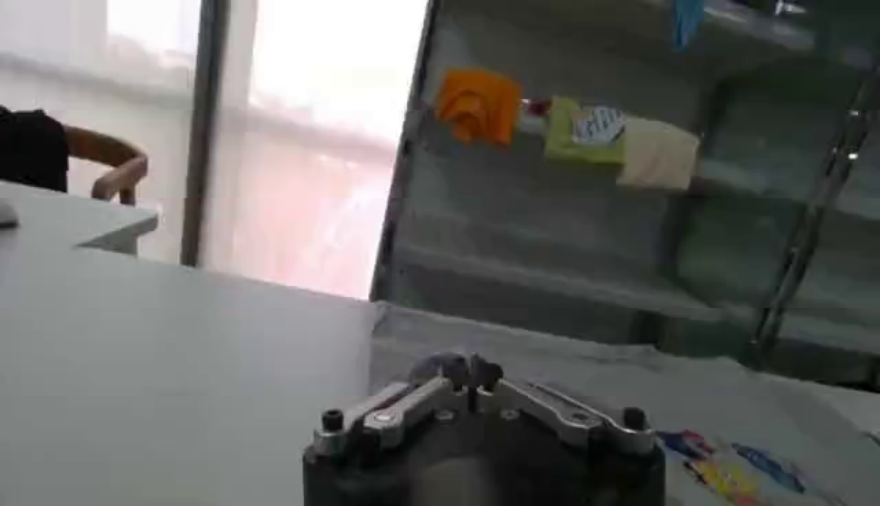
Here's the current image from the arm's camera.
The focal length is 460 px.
[request] Quick check: the cloth at [477, 99] wider than 0.39 meters? Return JSON.
[reply] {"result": false}
